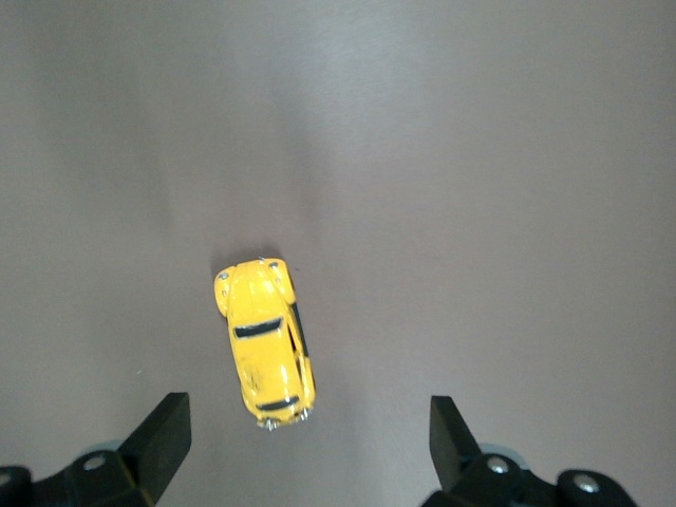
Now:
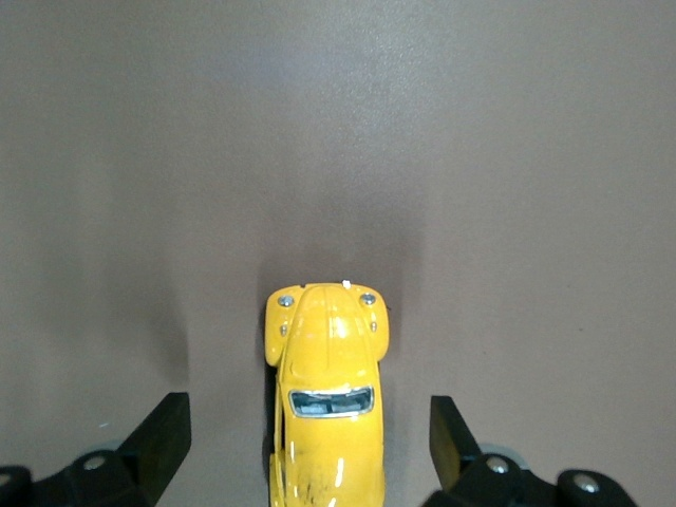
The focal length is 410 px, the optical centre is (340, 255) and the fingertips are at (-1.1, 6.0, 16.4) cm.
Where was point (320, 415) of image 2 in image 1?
[251, 337]
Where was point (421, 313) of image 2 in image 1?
[322, 269]
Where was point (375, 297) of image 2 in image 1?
[278, 263]
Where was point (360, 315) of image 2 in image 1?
[269, 276]
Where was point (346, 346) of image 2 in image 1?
[262, 296]
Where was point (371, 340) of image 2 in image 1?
[277, 290]
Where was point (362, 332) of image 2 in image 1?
[271, 286]
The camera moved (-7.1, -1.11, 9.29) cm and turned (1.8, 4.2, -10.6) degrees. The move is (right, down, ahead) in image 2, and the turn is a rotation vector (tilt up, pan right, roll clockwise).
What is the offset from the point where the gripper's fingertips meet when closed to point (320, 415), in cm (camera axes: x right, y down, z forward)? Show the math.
Same point in image 1: (251, 337)
Lens distortion: small
With the camera's turn undone = (251, 337) rotated by (-1.8, -4.2, 10.6) degrees = (203, 331)
Parallax in x = 203 - 320 = -117 px
Pixels from centre = 203 - 340 = -137 px
Depth = (focal length × move right - pixels from centre × move ahead) / parallax = (410 × (-7.1) - (-137) × 9.29) / (-117) = (-2911 - (-1272.73)) / (-117) = -1638.27 / (-117) = 14.0 cm
Right of the camera = (x - centre x) × depth / focal length = (320 - 340) × 14.0 / 410 = -0.7 cm
Down from the camera = (y - centre y) × depth / focal length = (415 - 255) × 14.0 / 410 = 5.5 cm
Offset = (right, down, depth) - fingertips = (-0.7, 5.5, 14.0) - (-1.1, 6.0, 16.4) = (0.4, -0.5, -2.4) cm
Would closing now pinch that exact spot? yes
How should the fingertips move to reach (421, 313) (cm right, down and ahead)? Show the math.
Same point in image 1: (322, 269)
Lens distortion: small
With the camera's turn undone = (322, 269) rotated by (-1.8, -4.2, 10.6) degrees = (288, 276)
Parallax in x = 288 - 421 = -133 px
Pixels from centre = 288 - 340 = -52 px
Depth = (focal length × move right - pixels from centre × move ahead) / parallax = (410 × (-7.1) - (-52) × 9.29) / (-133) = (-2911 - (-483.08)) / (-133) = -2427.92 / (-133) = 18.3 cm
Right of the camera = (x - centre x) × depth / focal length = (421 - 340) × 18.3 / 410 = 3.6 cm
Down from the camera = (y - centre y) × depth / focal length = (313 - 255) × 18.3 / 410 = 2.6 cm
Offset = (right, down, depth) - fingertips = (3.6, 2.6, 18.3) - (-1.1, 6.0, 16.4) = (4.7, -3.4, 1.9) cm
Would closing now pinch that exact spot? no
